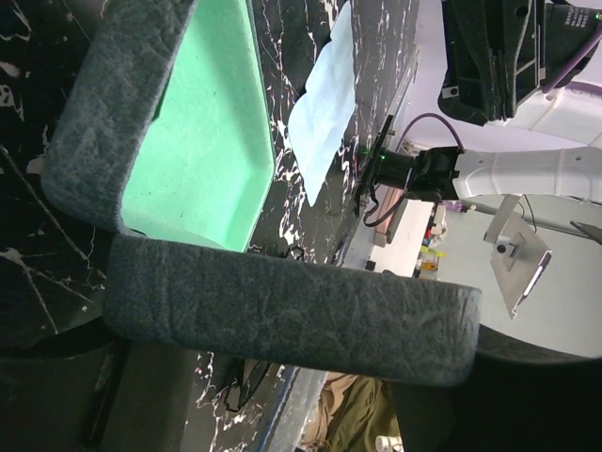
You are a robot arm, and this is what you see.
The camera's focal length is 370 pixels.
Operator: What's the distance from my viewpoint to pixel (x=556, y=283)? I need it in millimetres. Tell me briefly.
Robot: 2744 millimetres or so.
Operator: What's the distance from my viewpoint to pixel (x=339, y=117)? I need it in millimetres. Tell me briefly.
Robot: 372 millimetres or so.
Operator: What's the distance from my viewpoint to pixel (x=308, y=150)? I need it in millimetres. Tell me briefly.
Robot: 315 millimetres or so.
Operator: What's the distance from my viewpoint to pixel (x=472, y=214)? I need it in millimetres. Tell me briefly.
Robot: 3141 millimetres or so.
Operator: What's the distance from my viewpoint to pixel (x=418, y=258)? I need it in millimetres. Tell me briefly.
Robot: 2878 millimetres or so.
